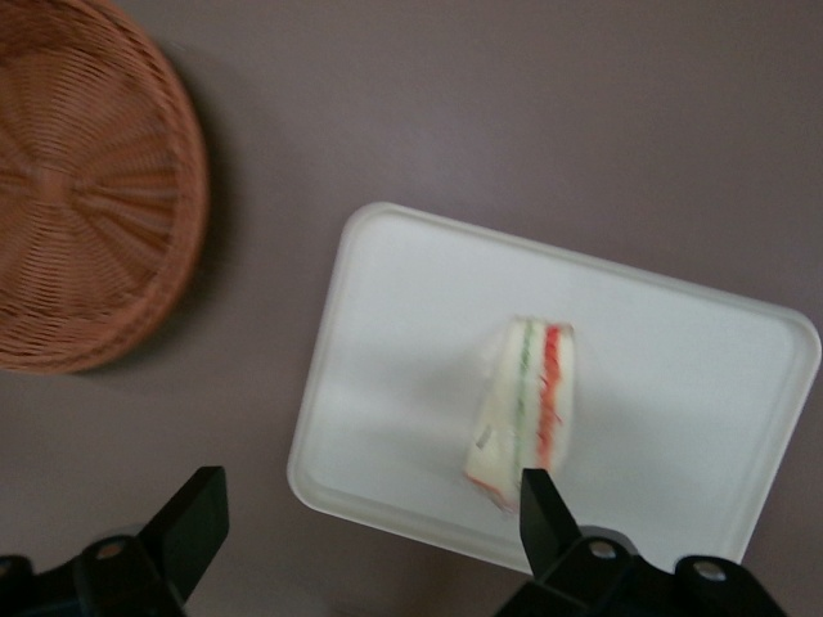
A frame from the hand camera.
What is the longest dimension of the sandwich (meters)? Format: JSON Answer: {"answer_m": 0.161}
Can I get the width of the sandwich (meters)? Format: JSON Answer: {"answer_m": 0.074}
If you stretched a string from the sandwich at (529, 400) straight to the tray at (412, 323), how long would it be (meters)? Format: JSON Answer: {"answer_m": 0.114}
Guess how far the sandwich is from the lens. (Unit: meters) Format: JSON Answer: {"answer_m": 0.406}
